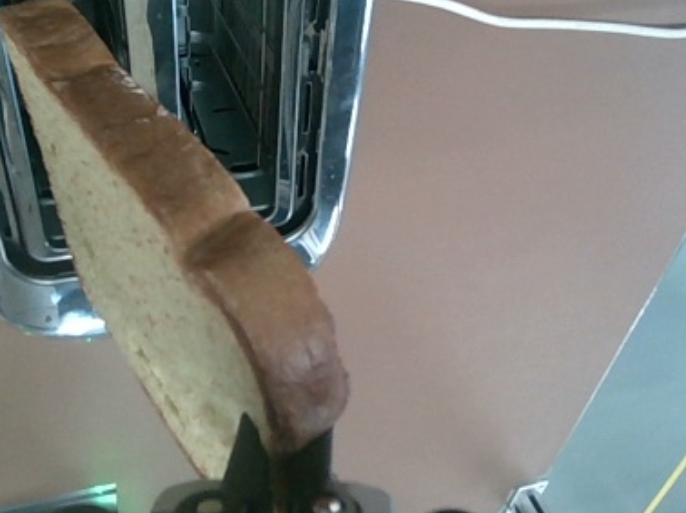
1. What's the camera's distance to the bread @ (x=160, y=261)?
154mm.
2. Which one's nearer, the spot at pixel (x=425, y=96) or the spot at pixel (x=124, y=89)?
The spot at pixel (x=124, y=89).
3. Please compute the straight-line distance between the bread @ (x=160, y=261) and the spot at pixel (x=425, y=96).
381mm.
